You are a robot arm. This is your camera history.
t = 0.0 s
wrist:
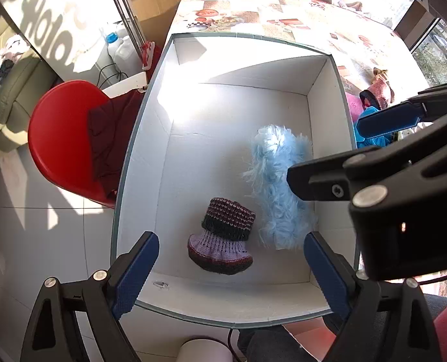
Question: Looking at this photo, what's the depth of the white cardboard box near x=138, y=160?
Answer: 17.3 centimetres.

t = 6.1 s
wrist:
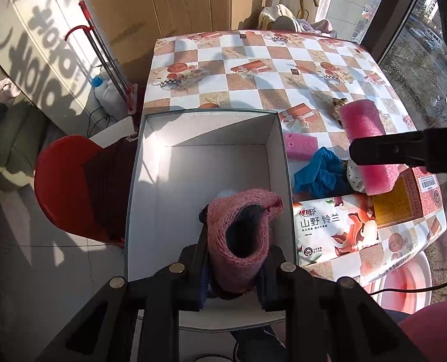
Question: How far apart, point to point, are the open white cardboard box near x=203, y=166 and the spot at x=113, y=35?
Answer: 88.0 centimetres.

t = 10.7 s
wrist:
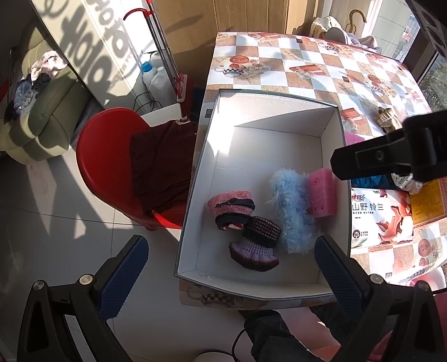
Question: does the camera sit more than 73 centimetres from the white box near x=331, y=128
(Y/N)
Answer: N.

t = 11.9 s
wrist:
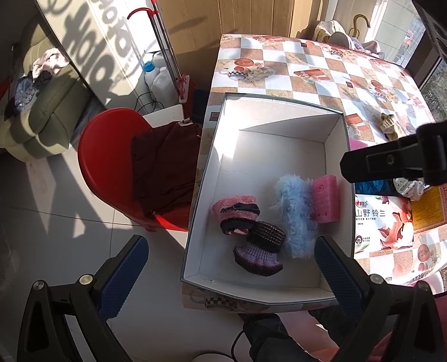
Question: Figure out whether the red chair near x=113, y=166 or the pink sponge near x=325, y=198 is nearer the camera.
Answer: The pink sponge.

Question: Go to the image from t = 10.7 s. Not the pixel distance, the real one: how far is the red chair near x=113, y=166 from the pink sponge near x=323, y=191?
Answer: 56.1 centimetres.

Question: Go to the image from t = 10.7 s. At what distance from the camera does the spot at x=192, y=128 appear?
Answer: 67.6 centimetres.

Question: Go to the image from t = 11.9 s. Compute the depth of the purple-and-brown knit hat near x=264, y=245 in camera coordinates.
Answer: 25.7 centimetres.

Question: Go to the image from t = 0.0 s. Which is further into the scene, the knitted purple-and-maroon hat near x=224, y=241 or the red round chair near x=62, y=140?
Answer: The red round chair.

